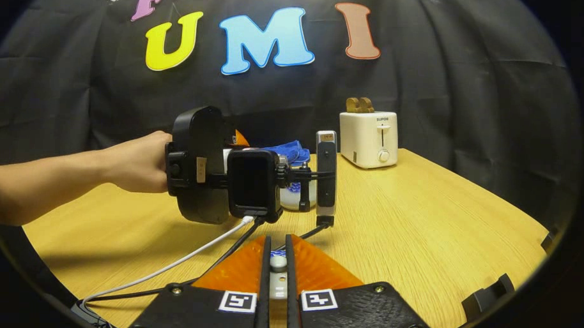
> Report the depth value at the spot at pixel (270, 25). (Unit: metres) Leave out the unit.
0.607
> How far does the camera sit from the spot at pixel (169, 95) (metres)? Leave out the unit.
0.674
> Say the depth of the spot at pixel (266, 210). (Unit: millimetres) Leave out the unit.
178
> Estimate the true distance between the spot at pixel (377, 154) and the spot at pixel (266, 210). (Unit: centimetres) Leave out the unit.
41.7
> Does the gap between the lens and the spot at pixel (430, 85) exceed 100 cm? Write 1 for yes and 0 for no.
0
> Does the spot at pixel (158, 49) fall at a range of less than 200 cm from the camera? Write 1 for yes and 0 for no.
1
